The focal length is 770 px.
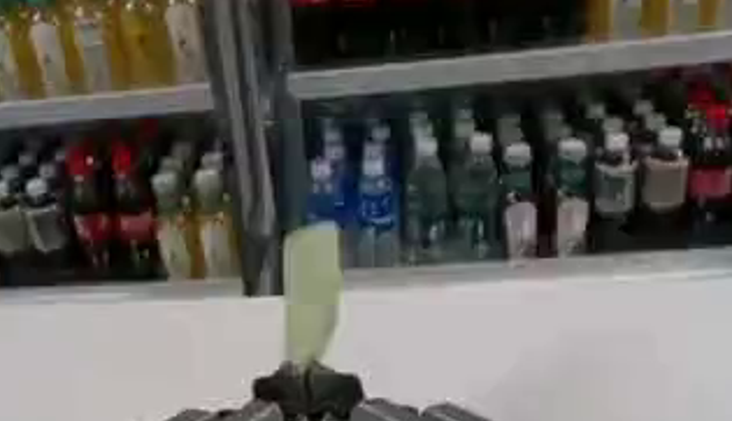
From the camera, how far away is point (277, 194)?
3.935 ft

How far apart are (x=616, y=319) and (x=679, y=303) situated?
0.039 m

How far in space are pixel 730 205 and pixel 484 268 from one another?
38.0 centimetres

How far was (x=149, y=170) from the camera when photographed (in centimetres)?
125.3

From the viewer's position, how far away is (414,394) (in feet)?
1.253

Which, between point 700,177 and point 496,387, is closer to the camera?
point 496,387

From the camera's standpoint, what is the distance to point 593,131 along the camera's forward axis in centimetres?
125.2

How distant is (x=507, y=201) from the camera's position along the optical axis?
121.2cm

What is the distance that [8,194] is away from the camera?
4.047 feet

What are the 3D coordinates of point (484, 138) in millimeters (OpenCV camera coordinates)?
(177, -109, 1200)

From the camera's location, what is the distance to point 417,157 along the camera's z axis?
1.186 m

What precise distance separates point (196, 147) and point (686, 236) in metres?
0.809

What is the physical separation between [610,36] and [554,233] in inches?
12.02

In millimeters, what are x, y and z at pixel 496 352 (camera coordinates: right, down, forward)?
(67, 74, 408)

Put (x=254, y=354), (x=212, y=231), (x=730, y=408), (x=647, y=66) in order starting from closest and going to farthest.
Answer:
(x=730, y=408) < (x=254, y=354) < (x=647, y=66) < (x=212, y=231)

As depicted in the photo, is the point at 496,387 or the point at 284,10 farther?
the point at 284,10

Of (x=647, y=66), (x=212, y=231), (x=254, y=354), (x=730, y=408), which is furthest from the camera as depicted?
(x=212, y=231)

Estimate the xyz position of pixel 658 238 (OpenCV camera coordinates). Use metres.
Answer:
(0.446, 0.044, 1.230)

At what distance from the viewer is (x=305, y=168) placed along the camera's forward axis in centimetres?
124.3

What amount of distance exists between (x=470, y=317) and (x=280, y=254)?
78.7 centimetres

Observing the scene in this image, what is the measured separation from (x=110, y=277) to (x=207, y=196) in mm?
235

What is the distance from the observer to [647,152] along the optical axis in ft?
3.905

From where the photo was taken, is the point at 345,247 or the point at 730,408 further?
the point at 345,247
